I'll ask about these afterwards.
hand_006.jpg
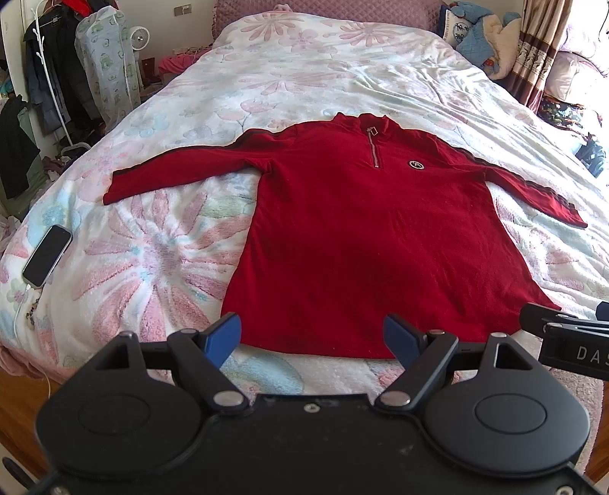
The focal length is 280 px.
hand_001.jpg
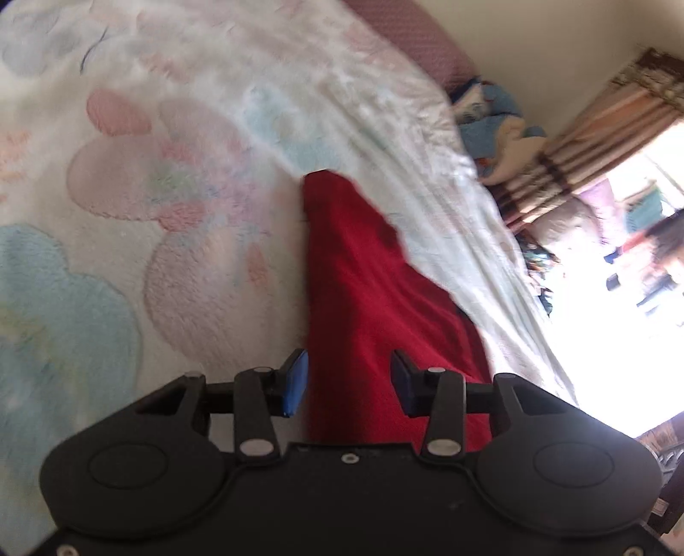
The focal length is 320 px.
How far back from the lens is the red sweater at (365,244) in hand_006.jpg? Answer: Roughly 387 mm.
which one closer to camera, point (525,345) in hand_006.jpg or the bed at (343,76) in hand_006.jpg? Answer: Point (525,345) in hand_006.jpg.
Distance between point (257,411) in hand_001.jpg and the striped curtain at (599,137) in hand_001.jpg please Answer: Roughly 2093 mm.
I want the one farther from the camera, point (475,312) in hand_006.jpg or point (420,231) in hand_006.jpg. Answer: Point (420,231) in hand_006.jpg.
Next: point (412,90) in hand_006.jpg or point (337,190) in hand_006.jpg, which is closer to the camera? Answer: Point (337,190) in hand_006.jpg.
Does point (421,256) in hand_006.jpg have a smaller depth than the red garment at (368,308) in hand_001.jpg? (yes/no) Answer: No.
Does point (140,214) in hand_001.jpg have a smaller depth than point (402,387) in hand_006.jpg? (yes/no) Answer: No.
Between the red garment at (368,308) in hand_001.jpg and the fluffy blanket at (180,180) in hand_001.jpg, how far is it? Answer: Roughly 157 mm.
